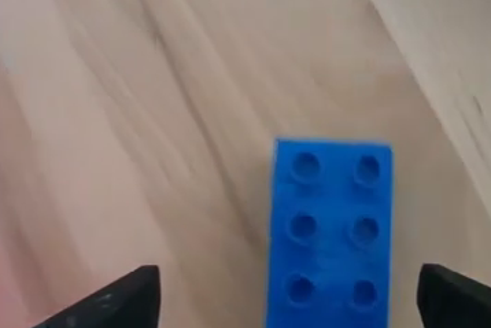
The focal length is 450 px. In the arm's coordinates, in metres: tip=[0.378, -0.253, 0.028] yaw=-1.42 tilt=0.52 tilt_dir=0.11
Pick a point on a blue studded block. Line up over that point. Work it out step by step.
Blue studded block: at (327, 255)
Where the gripper would land: (286, 293)
Gap right in the image ≈ 0.011 m
Gap up in the image ≈ 0.010 m
Image right, in the arm's axes = (cos(yaw), sin(yaw)) = (cos(-1.42), sin(-1.42)) = (0.150, -0.989)
Image up, in the arm's axes = (-sin(yaw), cos(yaw)) = (0.989, 0.150)
Move = gap right · image right + gap up · image up = 0.011 · (0.150, -0.989) + 0.010 · (0.989, 0.150) = (0.012, -0.009) m
Goal = tip + move = (0.378, -0.253) + (0.012, -0.009) = (0.390, -0.262) m
Length of the move = √(0.012² + (-0.009)²) = 0.015 m
Lined up before moving (within 0.02 m)? 0.015 < 0.02, so yes
